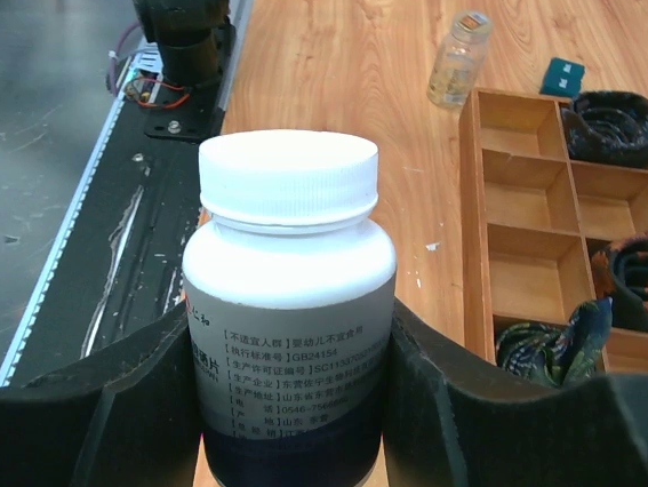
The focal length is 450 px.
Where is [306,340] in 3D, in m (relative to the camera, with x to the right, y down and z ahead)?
(-0.003, 0.019, 0.087)

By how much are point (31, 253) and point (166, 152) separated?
16.1 centimetres

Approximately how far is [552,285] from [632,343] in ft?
0.254

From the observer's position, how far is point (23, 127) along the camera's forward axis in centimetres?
47.2

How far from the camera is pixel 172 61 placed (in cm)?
46.9

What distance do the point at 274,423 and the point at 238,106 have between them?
18.36 inches

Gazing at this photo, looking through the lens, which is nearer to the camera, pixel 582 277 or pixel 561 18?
pixel 582 277

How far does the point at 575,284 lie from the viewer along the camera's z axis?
381 millimetres

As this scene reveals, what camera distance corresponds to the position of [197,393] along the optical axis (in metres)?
0.113

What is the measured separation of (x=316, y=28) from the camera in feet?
1.929

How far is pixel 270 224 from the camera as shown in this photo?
83 mm

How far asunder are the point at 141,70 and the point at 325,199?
53.7 cm

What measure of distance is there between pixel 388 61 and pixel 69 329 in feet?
1.523

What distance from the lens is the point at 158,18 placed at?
1.316 ft

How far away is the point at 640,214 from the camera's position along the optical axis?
43.6cm

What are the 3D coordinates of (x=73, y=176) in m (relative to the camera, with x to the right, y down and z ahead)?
(-0.255, -0.068, 0.443)

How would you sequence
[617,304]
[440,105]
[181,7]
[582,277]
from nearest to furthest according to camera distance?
[617,304], [582,277], [181,7], [440,105]

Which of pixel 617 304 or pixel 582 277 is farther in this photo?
pixel 582 277

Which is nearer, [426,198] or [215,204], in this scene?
[215,204]

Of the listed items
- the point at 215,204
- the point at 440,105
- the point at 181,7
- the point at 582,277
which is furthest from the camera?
the point at 440,105

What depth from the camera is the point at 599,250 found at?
38.3 centimetres

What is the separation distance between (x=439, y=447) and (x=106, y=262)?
395mm

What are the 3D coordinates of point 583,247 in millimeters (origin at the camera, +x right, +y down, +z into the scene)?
(218, 3, 375)
